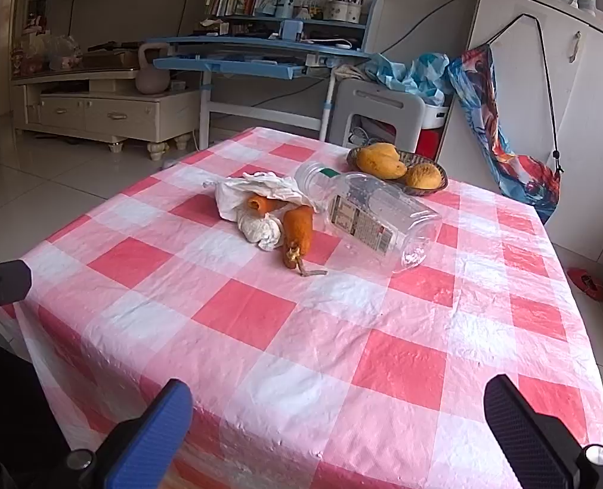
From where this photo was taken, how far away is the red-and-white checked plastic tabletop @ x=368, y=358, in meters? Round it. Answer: approx. 0.22 m
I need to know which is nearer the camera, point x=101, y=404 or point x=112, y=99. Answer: point x=101, y=404
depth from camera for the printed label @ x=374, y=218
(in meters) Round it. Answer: approx. 0.30 m
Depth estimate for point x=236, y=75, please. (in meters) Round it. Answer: approx. 1.59 m
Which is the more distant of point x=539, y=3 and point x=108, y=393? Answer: point x=539, y=3
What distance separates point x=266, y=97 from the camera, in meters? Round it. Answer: approx. 1.59 m
